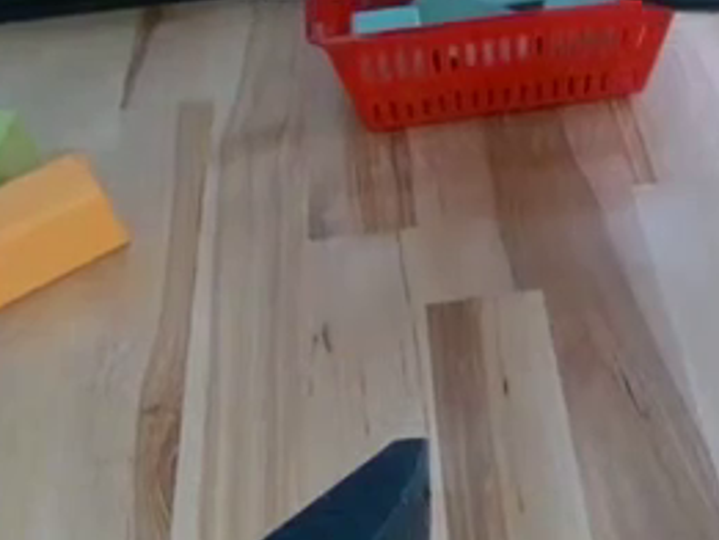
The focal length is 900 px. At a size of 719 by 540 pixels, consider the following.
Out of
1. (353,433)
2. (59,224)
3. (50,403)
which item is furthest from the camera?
(59,224)

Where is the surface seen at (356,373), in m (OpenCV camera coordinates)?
(0.000, 0.037, 0.321)

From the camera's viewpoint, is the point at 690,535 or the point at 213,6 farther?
the point at 213,6

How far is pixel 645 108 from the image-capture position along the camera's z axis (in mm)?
388

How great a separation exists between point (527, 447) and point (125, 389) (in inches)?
5.74

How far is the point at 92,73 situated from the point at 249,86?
82 millimetres

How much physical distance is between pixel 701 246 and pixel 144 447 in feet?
0.710

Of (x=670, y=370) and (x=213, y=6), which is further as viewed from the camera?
(x=213, y=6)

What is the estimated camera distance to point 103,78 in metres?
0.460

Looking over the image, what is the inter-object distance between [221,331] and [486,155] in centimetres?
13.3

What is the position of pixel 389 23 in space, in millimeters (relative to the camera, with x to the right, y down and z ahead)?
(15, -107, 401)

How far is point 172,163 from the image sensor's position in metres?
0.411

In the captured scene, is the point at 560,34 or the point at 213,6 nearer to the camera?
the point at 560,34

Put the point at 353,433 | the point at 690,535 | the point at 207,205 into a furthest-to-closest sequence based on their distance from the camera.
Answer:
the point at 207,205 > the point at 353,433 > the point at 690,535

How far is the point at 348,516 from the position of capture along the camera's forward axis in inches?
3.26

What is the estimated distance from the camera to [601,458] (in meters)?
0.282

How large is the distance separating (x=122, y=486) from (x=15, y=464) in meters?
0.041

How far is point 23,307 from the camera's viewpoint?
1.213 ft

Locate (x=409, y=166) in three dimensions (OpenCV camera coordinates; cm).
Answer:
(2.3, -4.4, 38.7)

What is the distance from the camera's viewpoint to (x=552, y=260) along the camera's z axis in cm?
34.0

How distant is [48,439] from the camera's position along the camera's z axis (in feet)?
1.070

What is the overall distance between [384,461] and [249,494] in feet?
0.688

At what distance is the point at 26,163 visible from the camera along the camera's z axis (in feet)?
1.329
